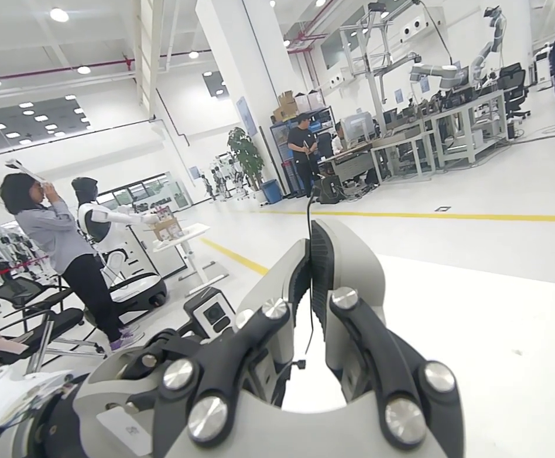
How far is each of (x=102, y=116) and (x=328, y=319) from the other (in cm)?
807.8

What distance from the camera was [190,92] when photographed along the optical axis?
6.86 m

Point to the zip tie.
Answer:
(309, 209)

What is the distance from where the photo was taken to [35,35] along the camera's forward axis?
210.29 inches

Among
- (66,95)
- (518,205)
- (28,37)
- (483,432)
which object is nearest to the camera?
(483,432)

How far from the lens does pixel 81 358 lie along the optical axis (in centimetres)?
246.4

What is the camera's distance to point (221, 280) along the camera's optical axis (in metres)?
2.94

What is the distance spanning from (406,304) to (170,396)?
52.3 centimetres

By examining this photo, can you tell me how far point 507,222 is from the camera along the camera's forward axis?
1825mm

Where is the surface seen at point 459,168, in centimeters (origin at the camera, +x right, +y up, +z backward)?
(253.4, 83.0, -332.0)

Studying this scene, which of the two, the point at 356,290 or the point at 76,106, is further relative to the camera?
the point at 76,106

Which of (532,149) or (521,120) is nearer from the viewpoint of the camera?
(532,149)

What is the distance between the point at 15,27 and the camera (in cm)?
503.0

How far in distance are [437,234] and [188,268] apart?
10.181ft

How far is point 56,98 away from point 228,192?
397.5cm

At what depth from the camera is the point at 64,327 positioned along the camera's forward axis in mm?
2011

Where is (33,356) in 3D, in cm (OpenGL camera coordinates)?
(-157.7, -84.8, -192.6)

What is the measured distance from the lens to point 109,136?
659.2 cm
